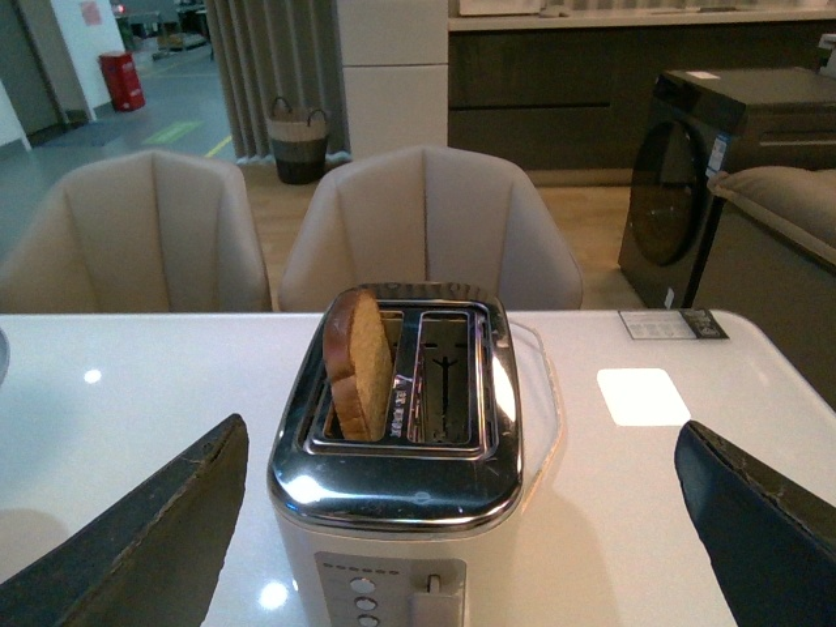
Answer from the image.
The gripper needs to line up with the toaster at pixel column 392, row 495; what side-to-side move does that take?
It's 2.2 centimetres to the left.
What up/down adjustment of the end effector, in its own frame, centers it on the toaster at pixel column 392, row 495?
Go 15.0 centimetres down.
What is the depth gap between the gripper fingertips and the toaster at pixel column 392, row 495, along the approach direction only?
About 11.7 centimetres.
